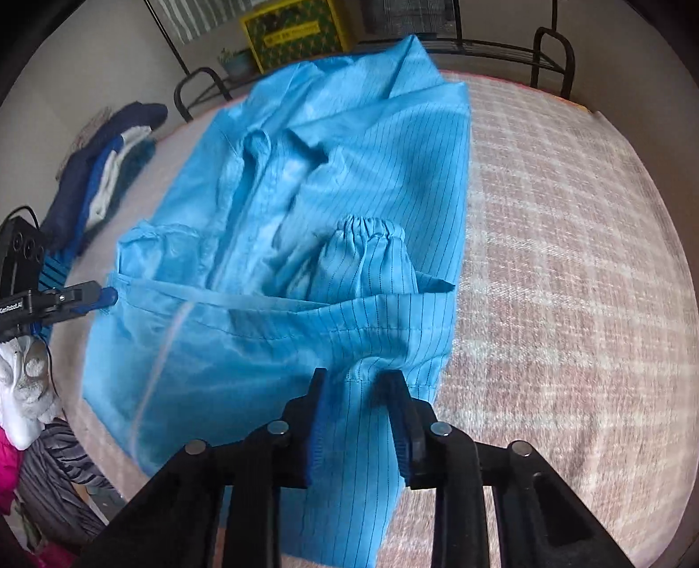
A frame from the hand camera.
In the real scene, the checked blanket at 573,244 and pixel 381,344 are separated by 16.9 centimeters, point to point.
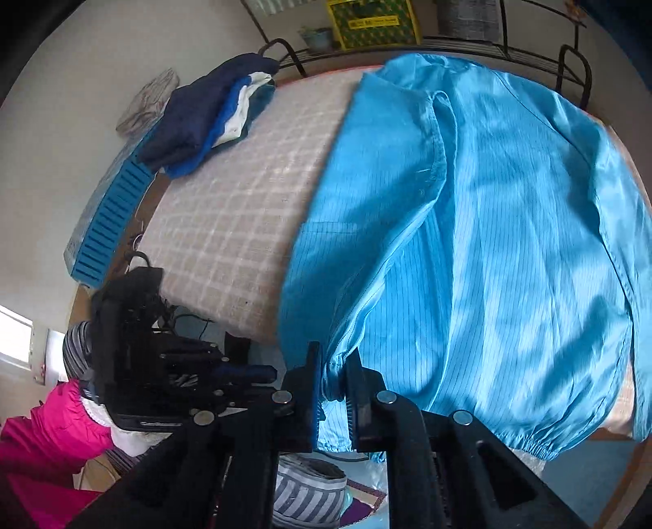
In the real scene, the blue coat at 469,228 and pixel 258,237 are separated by 26.5 centimeters, point to point.
